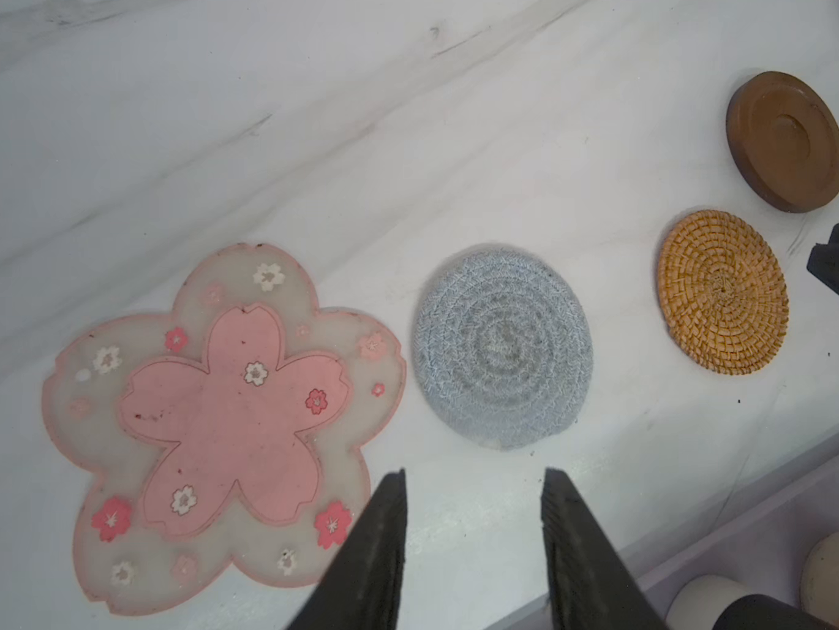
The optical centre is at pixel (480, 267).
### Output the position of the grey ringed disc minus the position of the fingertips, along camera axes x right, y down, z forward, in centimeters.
(1.3, -0.4, 13.9)

